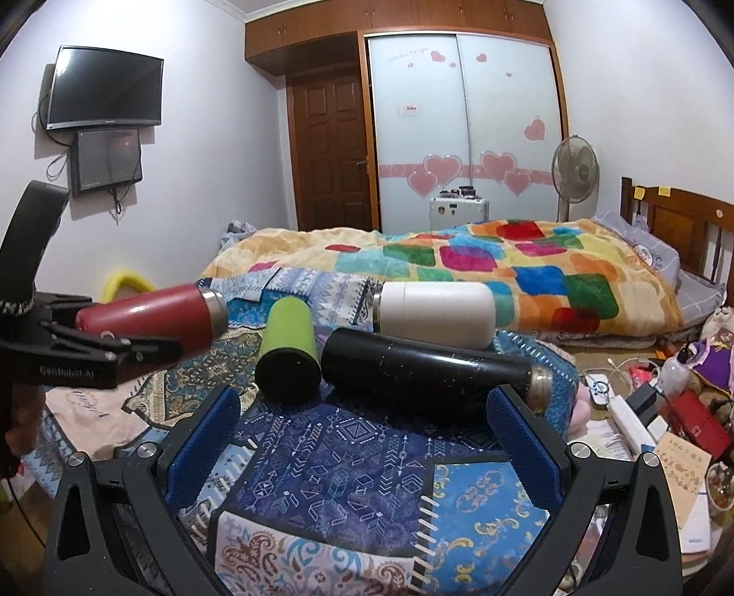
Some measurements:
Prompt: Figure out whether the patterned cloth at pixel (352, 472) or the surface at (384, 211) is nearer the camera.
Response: the patterned cloth at pixel (352, 472)

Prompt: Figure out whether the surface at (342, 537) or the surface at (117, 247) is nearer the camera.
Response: the surface at (342, 537)

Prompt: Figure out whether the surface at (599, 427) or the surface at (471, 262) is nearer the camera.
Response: the surface at (599, 427)

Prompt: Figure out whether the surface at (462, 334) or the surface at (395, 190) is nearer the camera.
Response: the surface at (462, 334)

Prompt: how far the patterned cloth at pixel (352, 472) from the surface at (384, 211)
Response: about 216.2 centimetres

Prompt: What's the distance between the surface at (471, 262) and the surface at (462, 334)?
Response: about 52.2 centimetres

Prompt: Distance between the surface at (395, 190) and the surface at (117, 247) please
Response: about 187.6 centimetres

